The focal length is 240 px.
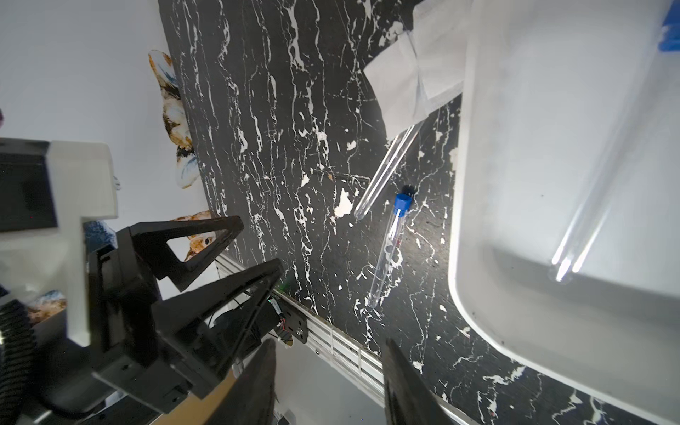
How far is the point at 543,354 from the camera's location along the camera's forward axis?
161 millimetres

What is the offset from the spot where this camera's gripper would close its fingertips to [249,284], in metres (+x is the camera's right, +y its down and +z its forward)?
(-0.050, -0.011, 0.050)

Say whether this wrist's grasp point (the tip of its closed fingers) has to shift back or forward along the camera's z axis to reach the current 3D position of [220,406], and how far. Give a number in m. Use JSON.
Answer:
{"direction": "back", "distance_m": 0.032}

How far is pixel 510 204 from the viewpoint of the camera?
0.637 feet

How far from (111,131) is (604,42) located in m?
0.716

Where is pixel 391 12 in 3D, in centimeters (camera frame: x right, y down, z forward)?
(5.4, -16.6, 20.9)

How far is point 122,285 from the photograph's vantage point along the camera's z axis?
0.439ft

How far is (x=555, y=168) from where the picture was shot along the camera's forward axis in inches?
6.67

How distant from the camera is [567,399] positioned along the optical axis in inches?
8.32

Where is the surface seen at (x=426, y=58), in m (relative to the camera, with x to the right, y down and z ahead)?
(0.081, -0.123, 0.200)

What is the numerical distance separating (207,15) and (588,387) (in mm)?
582

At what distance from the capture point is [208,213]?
2.246ft

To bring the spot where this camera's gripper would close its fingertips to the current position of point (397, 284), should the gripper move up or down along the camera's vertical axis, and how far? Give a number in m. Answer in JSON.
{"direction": "down", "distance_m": 0.030}

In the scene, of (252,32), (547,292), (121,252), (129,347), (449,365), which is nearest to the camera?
(129,347)

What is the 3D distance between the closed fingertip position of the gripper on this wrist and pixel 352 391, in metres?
0.435

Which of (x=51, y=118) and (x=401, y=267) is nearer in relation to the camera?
(x=401, y=267)

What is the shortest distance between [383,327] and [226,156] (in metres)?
0.414

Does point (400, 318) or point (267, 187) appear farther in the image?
point (267, 187)

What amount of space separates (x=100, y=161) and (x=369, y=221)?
0.245 metres

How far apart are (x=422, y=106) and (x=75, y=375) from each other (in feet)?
0.922

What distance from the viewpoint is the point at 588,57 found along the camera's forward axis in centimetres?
14.5

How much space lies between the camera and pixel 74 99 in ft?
1.471

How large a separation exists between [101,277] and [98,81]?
53.3 cm

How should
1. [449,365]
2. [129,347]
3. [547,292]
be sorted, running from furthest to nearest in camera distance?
[449,365], [547,292], [129,347]

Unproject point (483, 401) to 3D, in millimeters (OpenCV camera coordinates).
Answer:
(175, 197, 269)

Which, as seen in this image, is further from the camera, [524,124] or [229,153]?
[229,153]

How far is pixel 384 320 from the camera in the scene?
332 mm
